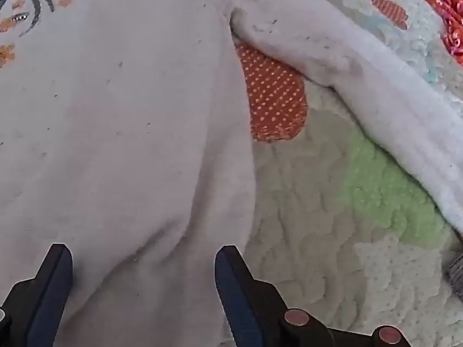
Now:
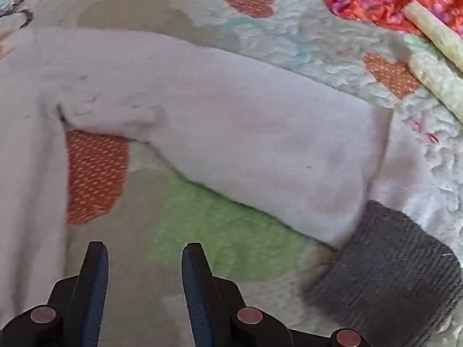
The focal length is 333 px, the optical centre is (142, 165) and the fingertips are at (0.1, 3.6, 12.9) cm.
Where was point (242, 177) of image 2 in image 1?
[415, 151]
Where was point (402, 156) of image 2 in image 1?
out of view
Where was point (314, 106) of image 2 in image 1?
[445, 119]
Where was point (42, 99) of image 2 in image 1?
out of view
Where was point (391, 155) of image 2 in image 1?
out of view
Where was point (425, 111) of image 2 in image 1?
out of view
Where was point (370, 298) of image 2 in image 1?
out of view
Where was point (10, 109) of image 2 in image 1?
out of view
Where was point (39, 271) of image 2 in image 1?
[228, 176]
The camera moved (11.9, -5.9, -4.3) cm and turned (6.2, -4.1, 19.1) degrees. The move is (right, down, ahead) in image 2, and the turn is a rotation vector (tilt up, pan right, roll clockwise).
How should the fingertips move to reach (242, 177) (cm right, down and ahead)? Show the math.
Same point in image 1: (415, 151)
Lens distortion: too large to triangulate
Depth ~ 20.4 cm
Right of the camera ~ 6.3 cm
Down from the camera ~ 0.8 cm
From the fingertips = (right, down, depth) - fingertips = (6.3, 0.8, 20.4) - (0.1, 3.6, 12.9) = (6.2, -2.8, 7.5) cm
Would the fingertips close on that exact spot? no
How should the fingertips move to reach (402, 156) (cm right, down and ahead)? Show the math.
Same point in image 1: out of view, so can't triangulate
Depth ~ 16.4 cm
Right of the camera ~ 16.5 cm
Down from the camera ~ -0.5 cm
From the fingertips = (right, down, depth) - fingertips = (16.5, -0.5, 16.4) - (0.1, 3.6, 12.9) = (16.4, -4.1, 3.5) cm
Would the fingertips close on that exact spot? no
